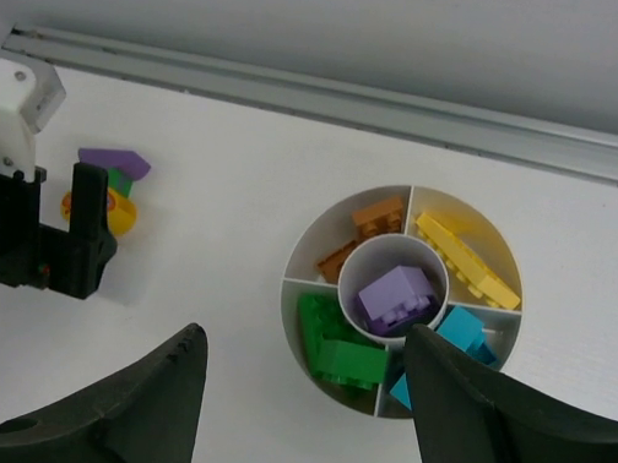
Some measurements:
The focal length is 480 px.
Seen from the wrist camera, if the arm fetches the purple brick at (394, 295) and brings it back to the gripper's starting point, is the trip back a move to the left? Yes.
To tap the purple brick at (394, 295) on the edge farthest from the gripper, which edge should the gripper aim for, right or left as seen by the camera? Right.
